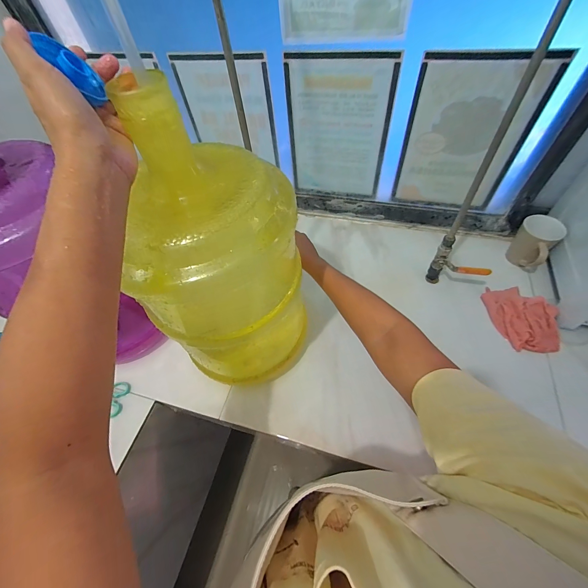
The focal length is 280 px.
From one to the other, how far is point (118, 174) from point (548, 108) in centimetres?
71.7

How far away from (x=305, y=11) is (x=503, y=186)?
1.778ft

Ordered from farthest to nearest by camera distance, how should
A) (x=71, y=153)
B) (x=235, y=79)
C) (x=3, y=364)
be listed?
(x=235, y=79) > (x=71, y=153) > (x=3, y=364)

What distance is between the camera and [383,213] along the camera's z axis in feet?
2.561

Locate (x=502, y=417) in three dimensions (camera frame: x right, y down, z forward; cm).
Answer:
(16.3, 9.7, 21.8)

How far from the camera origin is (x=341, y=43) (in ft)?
1.722

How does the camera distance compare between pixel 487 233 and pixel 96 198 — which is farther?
pixel 487 233

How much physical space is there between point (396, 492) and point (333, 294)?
275 millimetres

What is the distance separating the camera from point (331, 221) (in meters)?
0.830

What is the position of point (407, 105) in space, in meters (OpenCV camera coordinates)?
(0.230, -0.382, 0.567)

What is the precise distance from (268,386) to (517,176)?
0.700 metres

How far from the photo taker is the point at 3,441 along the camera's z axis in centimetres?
17.3

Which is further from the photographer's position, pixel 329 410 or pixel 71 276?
pixel 329 410

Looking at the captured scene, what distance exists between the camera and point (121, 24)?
59.1 centimetres

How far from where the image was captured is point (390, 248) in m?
0.746

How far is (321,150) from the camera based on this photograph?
691mm

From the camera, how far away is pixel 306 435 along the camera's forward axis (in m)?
0.513

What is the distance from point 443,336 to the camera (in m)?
0.629

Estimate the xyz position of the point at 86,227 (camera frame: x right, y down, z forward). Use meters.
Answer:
(-0.155, -0.050, 0.209)

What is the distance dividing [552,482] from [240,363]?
41.9 centimetres

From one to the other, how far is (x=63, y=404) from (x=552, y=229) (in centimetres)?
89.0

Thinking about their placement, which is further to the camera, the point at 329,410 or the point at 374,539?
the point at 329,410

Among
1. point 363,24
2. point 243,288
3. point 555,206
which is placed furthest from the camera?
point 555,206
